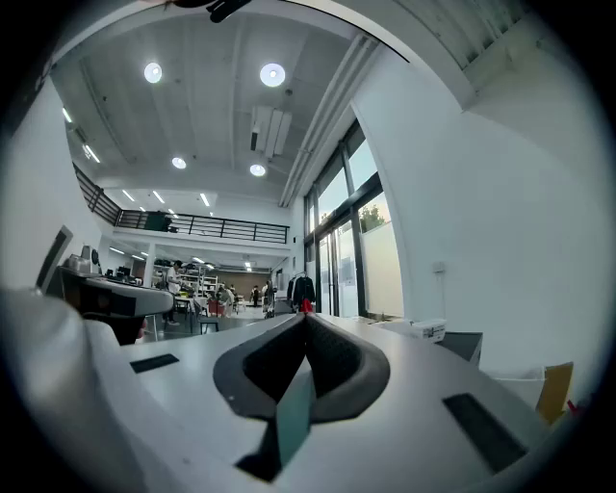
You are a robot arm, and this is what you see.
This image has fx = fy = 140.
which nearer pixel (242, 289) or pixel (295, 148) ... pixel (295, 148)
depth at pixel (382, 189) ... 197 centimetres
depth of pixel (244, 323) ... 394 centimetres
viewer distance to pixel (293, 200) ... 592 centimetres
